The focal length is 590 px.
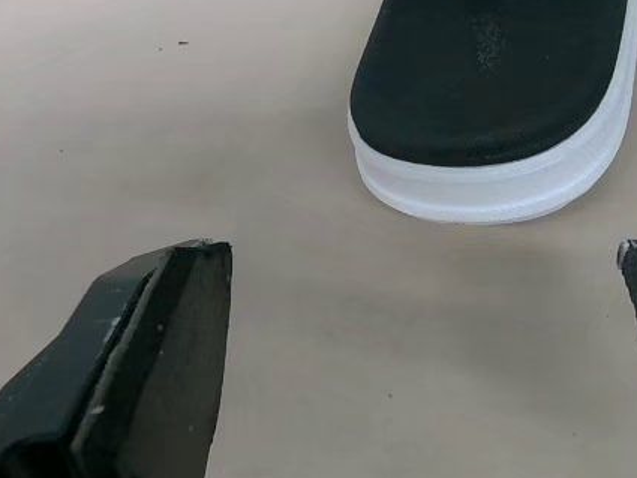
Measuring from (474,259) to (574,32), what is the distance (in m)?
0.07

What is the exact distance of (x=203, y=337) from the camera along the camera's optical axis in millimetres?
83

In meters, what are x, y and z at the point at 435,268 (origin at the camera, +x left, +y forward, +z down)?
(-0.029, 0.144, 0.007)

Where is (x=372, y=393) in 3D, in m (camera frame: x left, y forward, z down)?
(-0.012, 0.132, 0.034)

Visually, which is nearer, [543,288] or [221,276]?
[221,276]

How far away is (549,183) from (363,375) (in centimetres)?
6.4

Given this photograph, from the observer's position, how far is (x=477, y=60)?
152 millimetres

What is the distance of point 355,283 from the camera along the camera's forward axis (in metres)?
0.15

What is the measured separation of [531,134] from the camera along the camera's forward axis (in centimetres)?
13.5

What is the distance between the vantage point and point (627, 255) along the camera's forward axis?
9.7 cm

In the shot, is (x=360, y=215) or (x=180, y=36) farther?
(x=180, y=36)

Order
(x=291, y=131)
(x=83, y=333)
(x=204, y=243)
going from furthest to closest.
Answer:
(x=291, y=131) > (x=204, y=243) > (x=83, y=333)

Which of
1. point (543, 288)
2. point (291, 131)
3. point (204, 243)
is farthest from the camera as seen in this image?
point (291, 131)

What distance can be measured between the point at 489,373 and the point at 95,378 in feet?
0.29

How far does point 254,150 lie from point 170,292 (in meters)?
0.12

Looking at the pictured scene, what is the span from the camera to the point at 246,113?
19.8 cm

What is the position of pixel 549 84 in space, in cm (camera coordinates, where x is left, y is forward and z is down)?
(-5.8, 14.0, -3.9)

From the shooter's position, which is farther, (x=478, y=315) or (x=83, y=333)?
(x=478, y=315)

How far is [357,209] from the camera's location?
6.31 inches

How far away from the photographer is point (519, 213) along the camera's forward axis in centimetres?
14.2

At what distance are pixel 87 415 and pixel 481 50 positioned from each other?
133mm

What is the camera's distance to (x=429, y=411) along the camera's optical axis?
125mm

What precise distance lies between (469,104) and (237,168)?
0.08m
